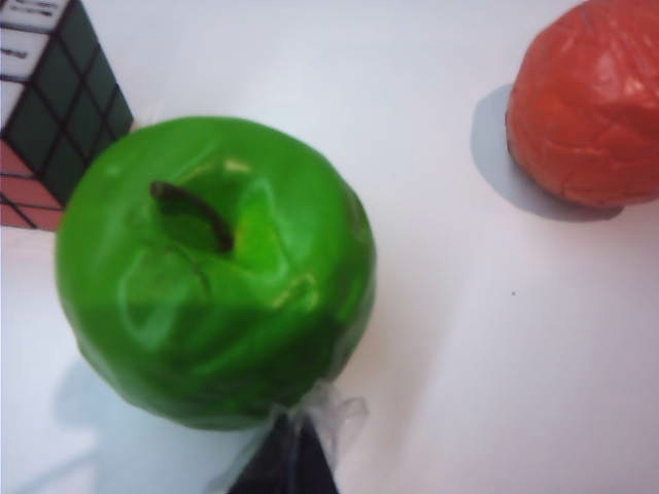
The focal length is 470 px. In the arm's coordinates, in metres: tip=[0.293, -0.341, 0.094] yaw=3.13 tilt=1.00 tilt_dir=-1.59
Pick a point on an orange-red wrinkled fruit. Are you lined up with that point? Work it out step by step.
Orange-red wrinkled fruit: pixel (588, 103)
Spot straight below the gripper: (303, 459)
Gap right in the picture ≈ 0.085 m
Gap up in the picture ≈ 0.098 m
Picture right, in the arm's axes = (cos(yaw), sin(yaw)) = (cos(3.13), sin(3.13)) = (-1.000, 0.012)
Picture up, in the arm's axes = (-sin(yaw), cos(yaw)) = (-0.012, -1.000)
Move = gap right × picture right + gap up × picture up = 0.085 × (-1.000, 0.012) + 0.098 × (-0.012, -1.000) = (-0.086, -0.097) m
New position = tip + move = (0.293, -0.341) + (-0.086, -0.097) = (0.207, -0.438) m
Distance to move = √((-0.086)² + (-0.097)²) = 0.130 m
Lined up (within 0.02 m)? 0.130 ≥ 0.02, so no
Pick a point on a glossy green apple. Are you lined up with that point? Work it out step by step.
Glossy green apple: pixel (216, 269)
Spot straight below the gripper: (303, 459)
Gap right in the picture ≈ -0.016 m
Gap up in the picture ≈ 0.031 m
Picture right, in the arm's axes = (cos(yaw), sin(yaw)) = (cos(3.13), sin(3.13)) = (-1.000, 0.012)
Picture up, in the arm's axes = (-sin(yaw), cos(yaw)) = (-0.012, -1.000)
Move = gap right × picture right + gap up × picture up = -0.016 × (-1.000, 0.012) + 0.031 × (-0.012, -1.000) = (0.016, -0.031) m
New position = tip + move = (0.293, -0.341) + (0.016, -0.031) = (0.309, -0.372) m
Distance to move = √(0.016² + (-0.031)²) = 0.035 m
Lined up (within 0.02 m)? 0.035 ≥ 0.02, so no
